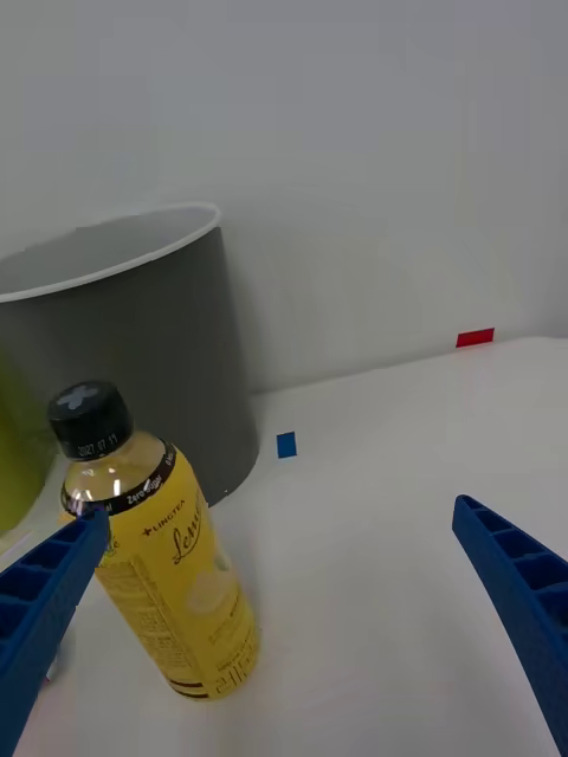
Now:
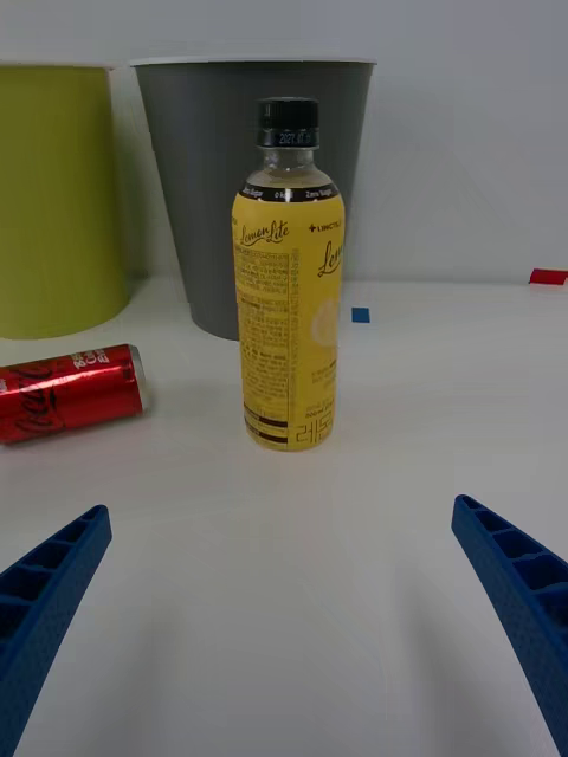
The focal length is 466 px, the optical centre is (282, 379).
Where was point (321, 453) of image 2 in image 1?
[250, 693]
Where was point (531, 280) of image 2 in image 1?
[459, 344]
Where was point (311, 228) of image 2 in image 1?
[146, 533]
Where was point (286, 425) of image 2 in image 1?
[201, 684]
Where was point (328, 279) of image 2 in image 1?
[189, 559]
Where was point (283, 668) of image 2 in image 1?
out of view
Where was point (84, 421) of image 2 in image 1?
out of view
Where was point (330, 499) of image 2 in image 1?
out of view
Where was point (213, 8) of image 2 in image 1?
[44, 184]
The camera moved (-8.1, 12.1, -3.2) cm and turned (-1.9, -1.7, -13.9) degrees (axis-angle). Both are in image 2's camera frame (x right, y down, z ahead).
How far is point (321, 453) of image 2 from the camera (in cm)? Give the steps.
In image 1: (250, 693)
Lens distortion: small
With the camera's turn undone = (250, 693) rotated by (1.9, 1.7, 13.9) degrees = (193, 655)
Parallax in y = 655 - 453 = 202 px
Pixels from centre = 655 - 379 = 276 px
Depth = (focal length · move down - pixels from centre · move ahead) / parallax = (466 · 12.1 - 276 · (-3.2)) / 202 = (5638.6 - (-883.2)) / 202 = 6521.8 / 202 = 32.3 cm
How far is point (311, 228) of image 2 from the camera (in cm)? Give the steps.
In image 1: (146, 533)
Lens distortion: small
With the camera's turn undone = (146, 533) rotated by (1.9, 1.7, 13.9) degrees = (131, 480)
Parallax in y = 480 - 228 = 252 px
Pixels from centre = 480 - 379 = 101 px
Depth = (focal length · move down - pixels from centre · move ahead) / parallax = (466 · 12.1 - 101 · (-3.2)) / 252 = (5638.6 - (-323.2)) / 252 = 5961.8 / 252 = 23.7 cm
